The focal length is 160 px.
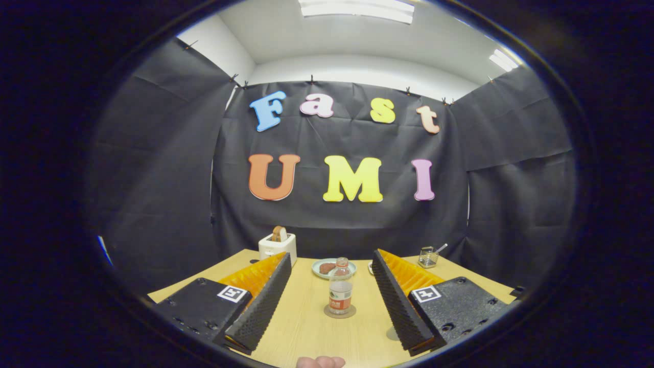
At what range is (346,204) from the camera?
0.922 m

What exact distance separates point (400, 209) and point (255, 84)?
1.577 metres

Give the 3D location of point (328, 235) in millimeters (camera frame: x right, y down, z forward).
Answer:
(-19, 321, 893)

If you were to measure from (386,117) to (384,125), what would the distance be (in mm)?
91

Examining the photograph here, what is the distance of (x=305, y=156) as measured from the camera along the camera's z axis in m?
0.952

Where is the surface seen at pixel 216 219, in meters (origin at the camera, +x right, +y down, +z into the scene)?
(-0.751, 0.249, 0.862)

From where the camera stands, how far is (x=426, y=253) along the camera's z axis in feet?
2.165

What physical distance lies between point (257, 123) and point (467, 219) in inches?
68.51

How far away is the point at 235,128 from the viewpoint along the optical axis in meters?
0.946

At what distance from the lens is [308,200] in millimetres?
916

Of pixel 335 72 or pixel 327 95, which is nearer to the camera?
pixel 327 95

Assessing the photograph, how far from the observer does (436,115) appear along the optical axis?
40.12 inches

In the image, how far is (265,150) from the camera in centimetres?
94.9

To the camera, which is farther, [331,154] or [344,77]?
[344,77]

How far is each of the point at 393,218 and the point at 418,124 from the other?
2.582 ft

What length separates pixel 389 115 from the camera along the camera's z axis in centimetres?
101.3

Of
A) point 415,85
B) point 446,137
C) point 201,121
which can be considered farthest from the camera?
point 415,85
